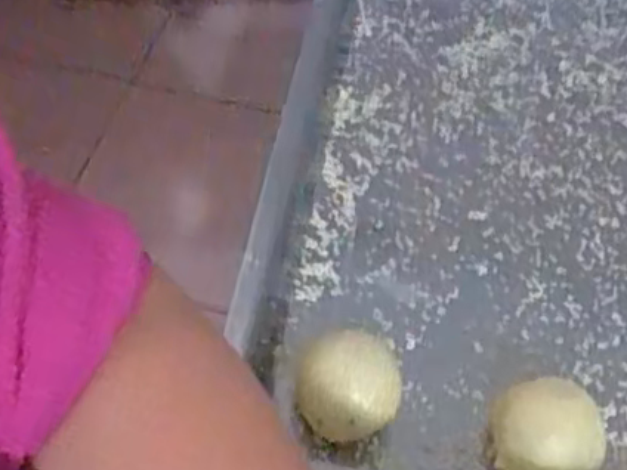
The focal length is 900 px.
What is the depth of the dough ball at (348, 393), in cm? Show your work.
Opposite edges: (348, 328), (348, 445)
Physical size ~ 5.2 cm
Apparent size = 445 - 328 = 117 px
Distance from the camera = focal length * physical size / apparent size = 900 * 5.2 / 117 = 40.0 cm
